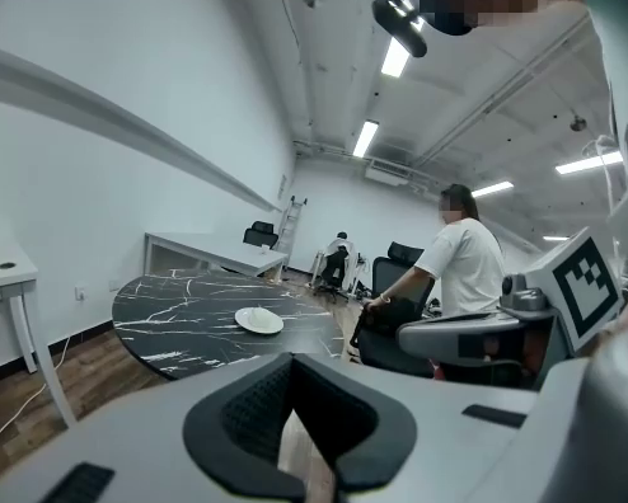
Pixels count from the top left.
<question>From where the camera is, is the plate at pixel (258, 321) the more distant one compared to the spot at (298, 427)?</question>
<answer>no</answer>
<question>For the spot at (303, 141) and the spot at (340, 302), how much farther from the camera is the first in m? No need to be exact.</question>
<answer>approx. 0.62 metres</answer>
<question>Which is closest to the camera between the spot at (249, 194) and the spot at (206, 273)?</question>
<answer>the spot at (206, 273)</answer>
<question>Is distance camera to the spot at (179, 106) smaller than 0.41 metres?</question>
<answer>no</answer>
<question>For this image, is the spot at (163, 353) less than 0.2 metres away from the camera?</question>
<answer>no</answer>
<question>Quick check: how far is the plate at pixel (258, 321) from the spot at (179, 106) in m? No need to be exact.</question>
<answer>approx. 1.60 metres</answer>
